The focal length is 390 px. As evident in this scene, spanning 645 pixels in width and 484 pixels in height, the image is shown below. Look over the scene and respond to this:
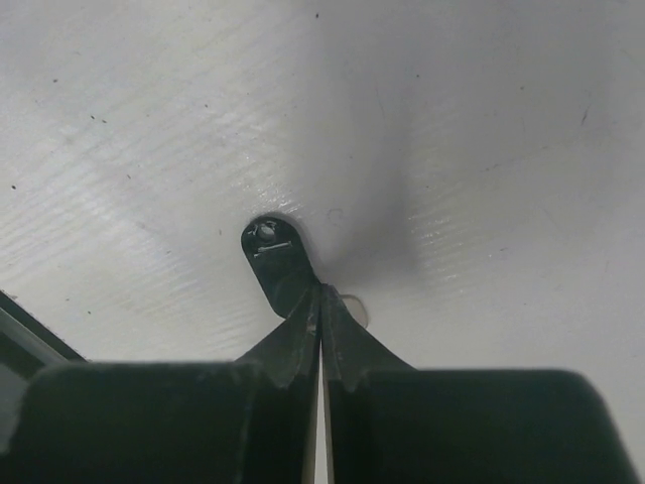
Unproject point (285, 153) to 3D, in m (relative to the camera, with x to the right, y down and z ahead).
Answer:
(-0.012, -0.029, 0.124)

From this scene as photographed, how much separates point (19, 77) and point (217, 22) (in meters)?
0.062

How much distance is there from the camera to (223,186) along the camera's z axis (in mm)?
131

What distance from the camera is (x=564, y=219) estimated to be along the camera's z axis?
132 millimetres

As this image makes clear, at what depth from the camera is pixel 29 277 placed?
159mm

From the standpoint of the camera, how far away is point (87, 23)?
105 mm

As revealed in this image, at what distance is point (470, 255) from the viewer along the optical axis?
14.2 centimetres

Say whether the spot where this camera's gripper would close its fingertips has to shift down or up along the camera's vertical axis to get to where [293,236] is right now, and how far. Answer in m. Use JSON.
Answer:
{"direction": "up", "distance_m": 0.021}

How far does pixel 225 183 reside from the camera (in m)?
0.130

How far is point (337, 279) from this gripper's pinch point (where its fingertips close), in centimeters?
0.9

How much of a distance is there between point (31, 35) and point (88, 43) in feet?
0.050

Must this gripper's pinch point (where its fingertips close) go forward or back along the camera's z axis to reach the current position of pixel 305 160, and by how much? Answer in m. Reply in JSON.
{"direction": "back", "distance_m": 0.025}

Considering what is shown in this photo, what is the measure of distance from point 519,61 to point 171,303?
149 millimetres

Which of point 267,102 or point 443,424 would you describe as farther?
point 267,102

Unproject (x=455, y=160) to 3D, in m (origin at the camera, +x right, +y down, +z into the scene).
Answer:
(0.041, -0.027, 0.122)

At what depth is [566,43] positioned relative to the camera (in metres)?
0.103

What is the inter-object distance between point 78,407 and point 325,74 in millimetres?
102

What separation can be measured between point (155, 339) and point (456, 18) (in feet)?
0.550

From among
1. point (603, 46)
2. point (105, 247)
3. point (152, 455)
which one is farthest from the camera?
point (105, 247)

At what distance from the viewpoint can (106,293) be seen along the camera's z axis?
0.162 metres

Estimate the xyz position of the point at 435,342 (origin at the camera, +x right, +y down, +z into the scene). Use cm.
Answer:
(4.8, 4.1, 16.9)

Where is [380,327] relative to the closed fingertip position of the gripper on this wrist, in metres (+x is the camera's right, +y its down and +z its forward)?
(0.025, 0.016, 0.016)

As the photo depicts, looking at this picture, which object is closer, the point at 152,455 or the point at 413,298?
the point at 152,455

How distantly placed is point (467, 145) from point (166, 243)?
0.109 m

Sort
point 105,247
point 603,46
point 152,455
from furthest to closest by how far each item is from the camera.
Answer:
point 105,247
point 603,46
point 152,455

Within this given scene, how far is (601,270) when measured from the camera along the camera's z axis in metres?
0.144

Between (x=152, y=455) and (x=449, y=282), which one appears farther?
(x=449, y=282)
